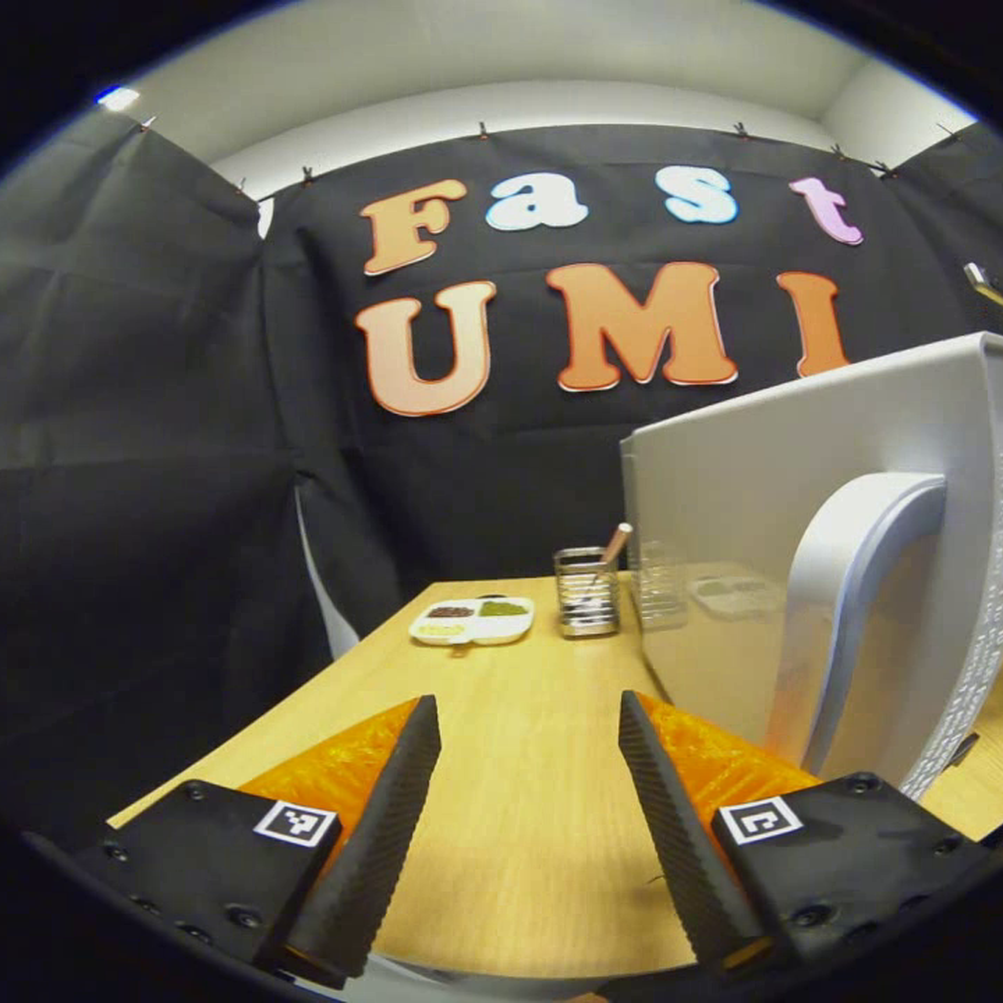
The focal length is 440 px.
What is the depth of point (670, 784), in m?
0.086
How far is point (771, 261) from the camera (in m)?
0.808
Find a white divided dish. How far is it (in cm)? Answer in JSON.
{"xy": [472, 628], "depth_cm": 60.1}
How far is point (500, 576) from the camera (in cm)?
104.3
